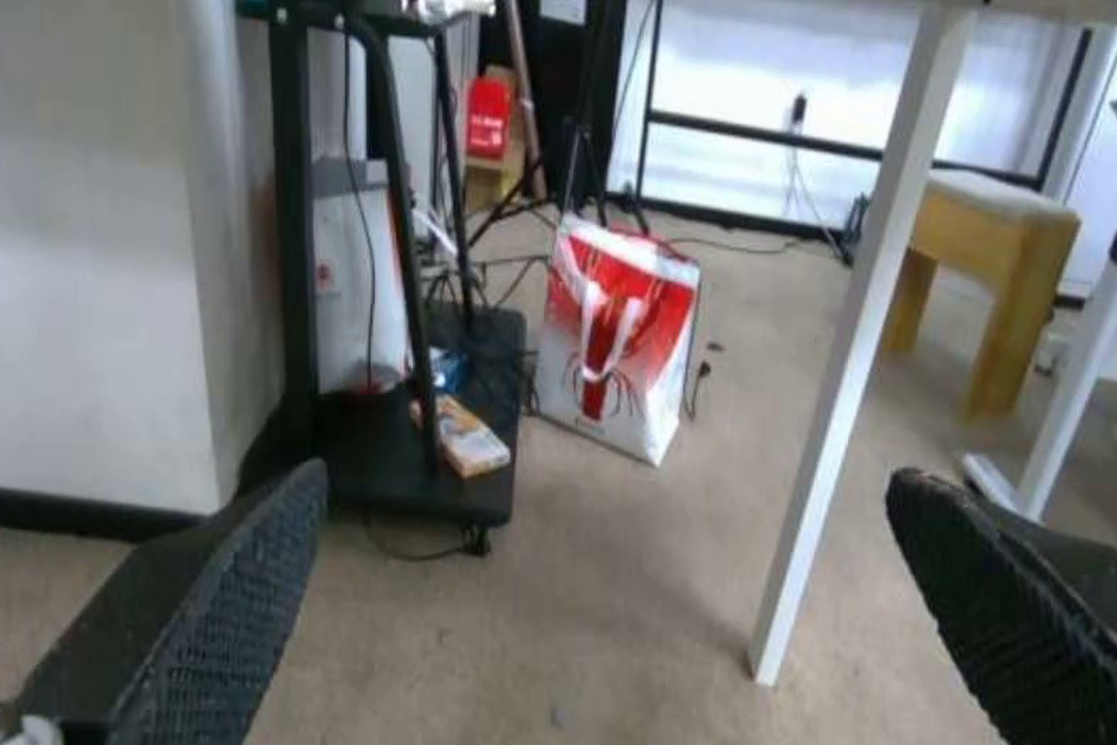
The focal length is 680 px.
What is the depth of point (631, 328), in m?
1.277
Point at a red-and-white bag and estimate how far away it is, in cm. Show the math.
Pixel: (616, 335)
Opposite edges: (543, 329), (688, 350)
Size in pixels = √((688 − 543)² + (350 − 329)²) = 147 px
Physical size ≈ 28.6 cm
Depth = focal length × physical size ÷ size in pixels = 680 × 28.6 ÷ 147 = 132.3 cm
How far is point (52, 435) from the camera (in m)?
0.936
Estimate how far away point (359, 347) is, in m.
1.118
